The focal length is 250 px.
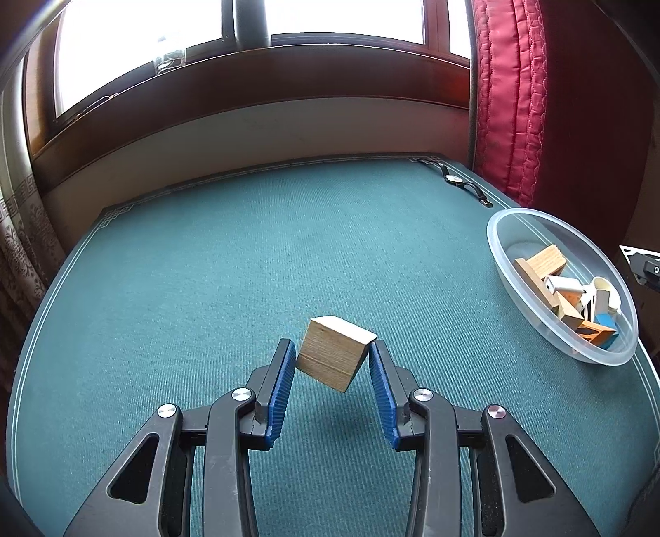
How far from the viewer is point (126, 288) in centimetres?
21.1

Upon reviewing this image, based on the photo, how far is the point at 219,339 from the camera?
17.2cm

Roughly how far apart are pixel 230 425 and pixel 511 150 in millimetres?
516

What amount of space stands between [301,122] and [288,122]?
26mm

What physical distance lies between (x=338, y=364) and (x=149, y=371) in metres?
0.148

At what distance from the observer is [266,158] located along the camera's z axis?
1.431 ft

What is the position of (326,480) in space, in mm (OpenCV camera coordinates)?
(-1, 108, 105)

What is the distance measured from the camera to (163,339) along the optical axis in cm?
16.9

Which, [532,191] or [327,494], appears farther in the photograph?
[532,191]

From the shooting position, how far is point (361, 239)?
0.839 feet

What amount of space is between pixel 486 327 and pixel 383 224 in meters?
0.157

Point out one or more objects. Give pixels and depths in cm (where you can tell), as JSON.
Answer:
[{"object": "plain wooden cube", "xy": [334, 355], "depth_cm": 11.5}, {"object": "wristwatch", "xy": [453, 178], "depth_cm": 37.5}, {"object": "glass", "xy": [169, 62]}, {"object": "clear plastic bowl", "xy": [500, 244]}, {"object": "red quilted curtain", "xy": [512, 103], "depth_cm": 26.9}, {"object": "green table mat", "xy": [206, 269], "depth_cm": 22.9}]

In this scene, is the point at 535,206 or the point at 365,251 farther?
the point at 535,206

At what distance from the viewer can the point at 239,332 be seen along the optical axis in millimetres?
177

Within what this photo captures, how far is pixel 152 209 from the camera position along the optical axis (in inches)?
13.39

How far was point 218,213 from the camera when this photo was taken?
1.008 ft

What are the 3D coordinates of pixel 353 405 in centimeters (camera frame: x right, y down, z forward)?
(1.4, 7.5, 13.8)

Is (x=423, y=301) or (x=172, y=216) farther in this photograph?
(x=172, y=216)
